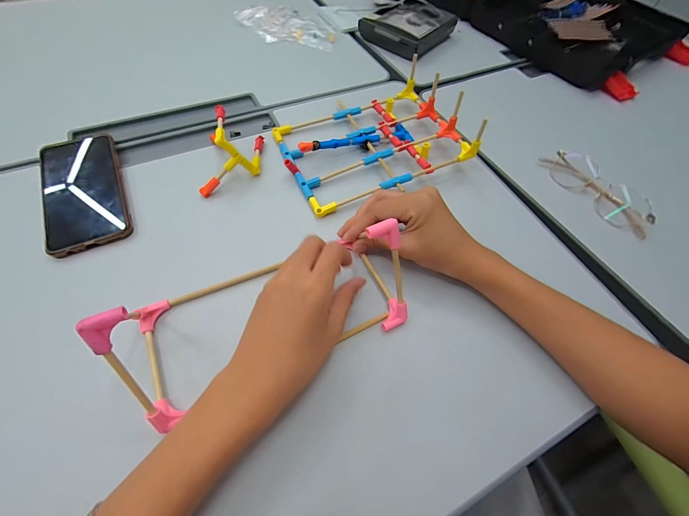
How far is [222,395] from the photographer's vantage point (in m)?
0.202

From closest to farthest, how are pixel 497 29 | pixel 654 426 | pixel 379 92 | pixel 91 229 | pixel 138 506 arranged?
pixel 138 506 < pixel 654 426 < pixel 91 229 < pixel 379 92 < pixel 497 29

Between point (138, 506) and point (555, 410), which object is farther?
point (555, 410)

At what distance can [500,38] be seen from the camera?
598 millimetres

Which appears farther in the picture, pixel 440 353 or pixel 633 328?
pixel 633 328

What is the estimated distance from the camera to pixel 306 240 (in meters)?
0.255

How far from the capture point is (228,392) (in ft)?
0.662

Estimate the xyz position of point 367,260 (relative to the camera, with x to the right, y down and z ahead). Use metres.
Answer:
(0.024, 0.003, 0.320)

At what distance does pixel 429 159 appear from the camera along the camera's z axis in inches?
16.23

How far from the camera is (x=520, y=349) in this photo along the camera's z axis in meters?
0.281

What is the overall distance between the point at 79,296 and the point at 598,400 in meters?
0.497

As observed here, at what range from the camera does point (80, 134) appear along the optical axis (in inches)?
15.36

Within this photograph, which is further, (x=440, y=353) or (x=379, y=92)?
(x=379, y=92)

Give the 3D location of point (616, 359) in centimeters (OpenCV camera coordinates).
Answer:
(21.8, 8.1, 24.5)

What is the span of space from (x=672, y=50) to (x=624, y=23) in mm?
113

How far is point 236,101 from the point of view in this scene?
1.475 ft

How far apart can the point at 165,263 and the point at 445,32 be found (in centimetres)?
63.7

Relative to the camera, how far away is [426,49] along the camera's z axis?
1.807 ft

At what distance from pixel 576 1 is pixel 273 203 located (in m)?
0.859

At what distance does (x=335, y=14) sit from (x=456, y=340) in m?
0.660

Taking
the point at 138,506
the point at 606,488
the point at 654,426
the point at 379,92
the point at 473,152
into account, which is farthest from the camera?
the point at 606,488

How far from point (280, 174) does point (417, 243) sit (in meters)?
0.196

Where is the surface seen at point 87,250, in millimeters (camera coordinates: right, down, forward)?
(-259, -8, 308)
